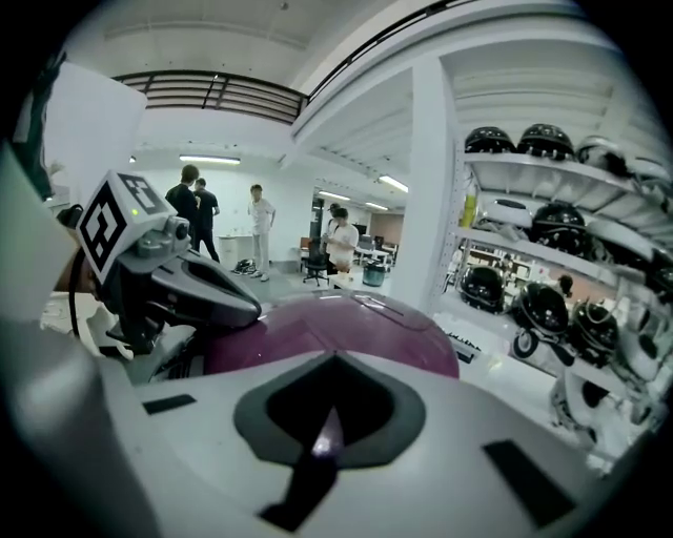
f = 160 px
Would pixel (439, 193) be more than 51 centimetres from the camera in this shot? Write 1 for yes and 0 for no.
1
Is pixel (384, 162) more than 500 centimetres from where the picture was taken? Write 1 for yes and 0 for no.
0
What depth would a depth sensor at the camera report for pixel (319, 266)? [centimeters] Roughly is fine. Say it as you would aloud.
Three hundred seventy-six centimetres.
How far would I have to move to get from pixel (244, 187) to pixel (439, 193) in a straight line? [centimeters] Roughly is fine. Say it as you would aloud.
Three hundred eighty-seven centimetres.
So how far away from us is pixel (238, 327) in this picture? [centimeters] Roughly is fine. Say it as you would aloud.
Thirteen centimetres.
